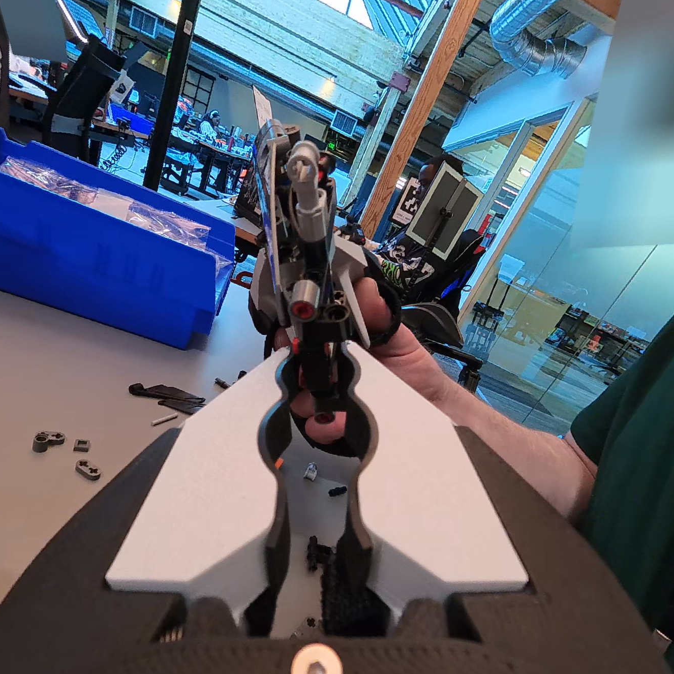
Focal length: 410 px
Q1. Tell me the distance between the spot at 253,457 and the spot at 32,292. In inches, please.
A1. 15.2 inches

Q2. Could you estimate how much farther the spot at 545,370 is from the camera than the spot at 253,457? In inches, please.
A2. 166.2 inches

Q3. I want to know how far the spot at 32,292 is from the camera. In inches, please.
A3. 14.4 inches

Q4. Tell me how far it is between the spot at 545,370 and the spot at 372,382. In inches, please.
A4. 185.8 inches

